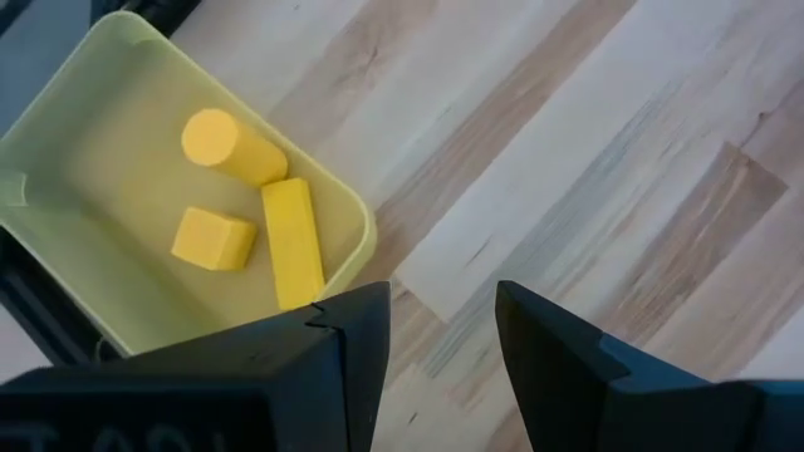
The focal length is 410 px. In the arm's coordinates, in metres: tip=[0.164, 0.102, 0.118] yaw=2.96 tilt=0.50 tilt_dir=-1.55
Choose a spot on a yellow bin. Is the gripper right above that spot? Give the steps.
Yellow bin: pixel (76, 151)
Going straight down, the gripper lands at: (448, 293)
Offset right in the picture ~ -0.233 m
Offset up in the picture ~ 0.089 m
Picture right, in the arm's axes = (cos(yaw), sin(yaw)) = (cos(2.96), sin(2.96)) = (-0.984, 0.181)
Picture up, in the arm's axes = (-sin(yaw), cos(yaw)) = (-0.181, -0.984)
Move = offset right * picture right + offset up * picture up = -0.233 * (-0.984, 0.181) + 0.089 * (-0.181, -0.984) = (0.213, -0.130) m
Target = tip + move = (0.164, 0.102) + (0.213, -0.130) = (0.377, -0.028) m
Length of the move = sqrt(0.213**2 + (-0.130)**2) = 0.250 m
Lined up (within 0.02 m)? 0.250 >= 0.02, so no
